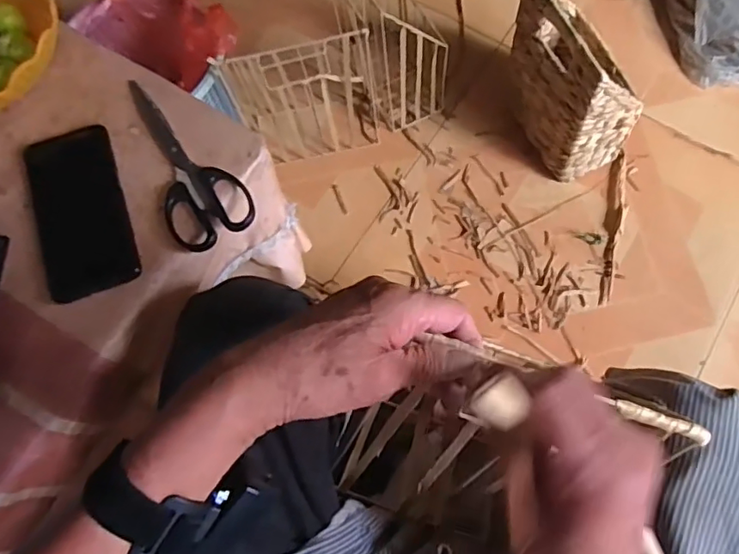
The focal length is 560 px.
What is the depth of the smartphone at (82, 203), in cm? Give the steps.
Edge pixels: (62, 133), (101, 292)
Real size parallel to the image plane ~ 14.8 cm
Apparent size = sqrt((101 - 62)**2 + (292 - 133)**2) = 164 px
Depth = focal length * real size / apparent size = 560 * 14.8 / 164 = 50.5 cm
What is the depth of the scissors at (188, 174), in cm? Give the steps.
Edge pixels: (140, 86), (185, 251)
Real size parallel to the image plane ~ 16.0 cm
Apparent size = sqrt((185 - 140)**2 + (251 - 86)**2) = 171 px
Depth = focal length * real size / apparent size = 560 * 16.0 / 171 = 52.4 cm
